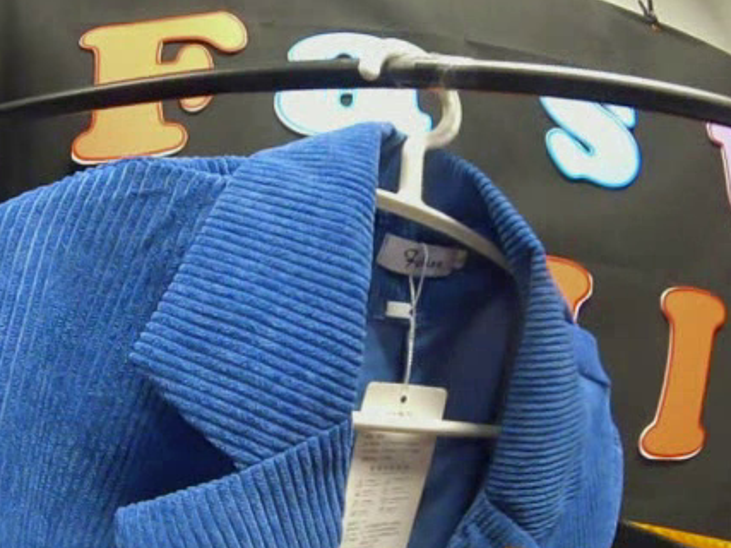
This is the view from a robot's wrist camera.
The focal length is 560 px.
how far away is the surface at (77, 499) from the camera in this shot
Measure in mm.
119
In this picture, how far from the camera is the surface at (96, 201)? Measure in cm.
13.8
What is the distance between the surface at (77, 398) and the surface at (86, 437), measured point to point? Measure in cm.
1.3
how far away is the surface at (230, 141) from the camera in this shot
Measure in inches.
29.8
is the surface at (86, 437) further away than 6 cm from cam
yes
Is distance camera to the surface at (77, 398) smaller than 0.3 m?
yes
